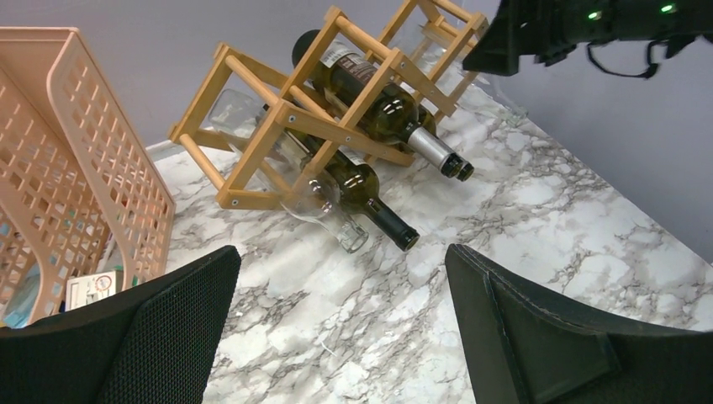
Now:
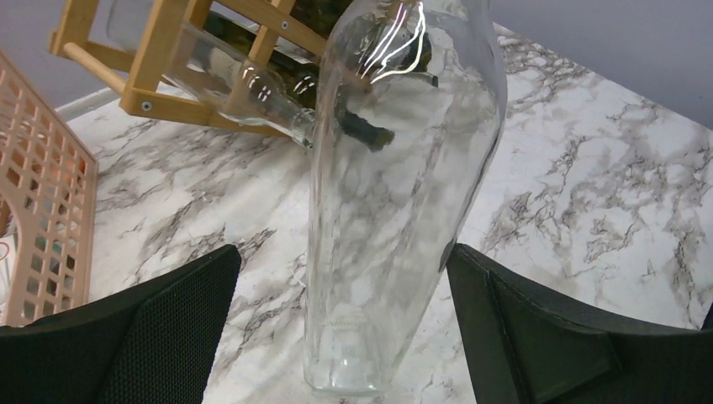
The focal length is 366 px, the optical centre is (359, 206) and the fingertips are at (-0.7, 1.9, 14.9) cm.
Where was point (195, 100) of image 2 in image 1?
[267, 192]
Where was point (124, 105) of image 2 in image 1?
[219, 200]
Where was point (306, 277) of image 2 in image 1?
[328, 341]
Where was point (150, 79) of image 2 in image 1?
[242, 181]
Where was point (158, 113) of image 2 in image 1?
[241, 205]
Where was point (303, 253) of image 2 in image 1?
[329, 318]
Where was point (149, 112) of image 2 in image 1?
[235, 206]
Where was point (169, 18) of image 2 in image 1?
[266, 144]
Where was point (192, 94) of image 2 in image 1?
[266, 187]
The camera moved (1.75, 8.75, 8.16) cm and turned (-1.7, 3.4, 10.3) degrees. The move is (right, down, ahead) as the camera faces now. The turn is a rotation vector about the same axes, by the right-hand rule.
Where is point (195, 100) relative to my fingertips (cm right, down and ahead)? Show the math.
In image 1: (267, 192)
Lens distortion: small
Without the rotation = (267, 192) rotated by (1.7, -3.4, -10.3) degrees = (242, 200)
Parallax in y = 200 − 100 = 100 px
Pixels from centre = 200 − 206 = -6 px
Depth = (focal length × move down − pixels from centre × move ahead) ÷ parallax = (366 × 8.75 − (-6) × 8.16) ÷ 100 = (3202.5 − (-48.96)) ÷ 100 = 3251.46 ÷ 100 = 32.5 cm
Right of the camera ≈ -14.8 cm
Down from the camera ≈ -9.5 cm
Offset = (right, down, depth) − fingertips = (-14.8, -9.5, 32.5) − (-0.7, 1.9, 14.9) = (-14.1, -11.4, 17.6) cm
Between the fingers? no
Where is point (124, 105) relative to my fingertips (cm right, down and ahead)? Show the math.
In image 1: (219, 200)
Lens distortion: small
Without the rotation = (219, 200) rotated by (1.7, -3.4, -10.3) degrees = (194, 217)
Parallax in y = 217 − 105 = 112 px
Pixels from centre = 217 − 206 = 11 px
Depth = (focal length × move down − pixels from centre × move ahead) ÷ parallax = (366 × 8.75 − 11 × 8.16) ÷ 112 = (3202.5 − 89.76) ÷ 112 = 3112.74 ÷ 112 = 27.8 cm
Right of the camera ≈ -18.1 cm
Down from the camera ≈ -7.8 cm
Offset = (right, down, depth) − fingertips = (-18.1, -7.8, 27.8) − (-0.7, 1.9, 14.9) = (-17.4, -9.7, 12.9) cm
Between the fingers? no
